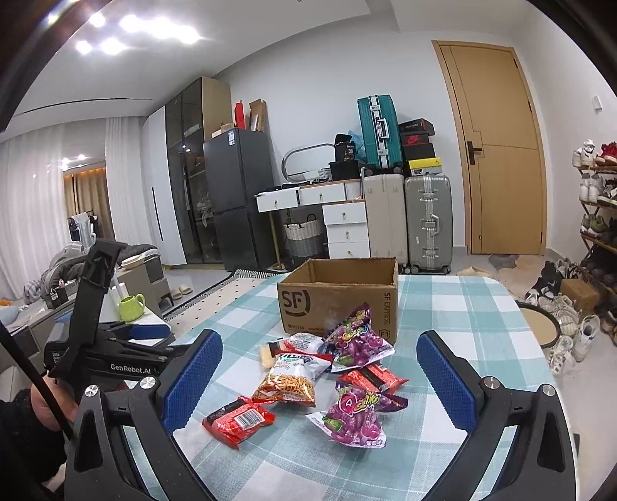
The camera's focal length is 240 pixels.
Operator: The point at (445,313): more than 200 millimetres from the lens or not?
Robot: yes
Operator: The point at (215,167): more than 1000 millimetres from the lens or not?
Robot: yes
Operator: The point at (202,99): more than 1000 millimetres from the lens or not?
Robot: yes
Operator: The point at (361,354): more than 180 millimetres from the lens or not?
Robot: yes
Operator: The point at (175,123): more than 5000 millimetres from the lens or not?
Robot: no
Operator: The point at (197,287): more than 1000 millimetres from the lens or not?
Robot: yes
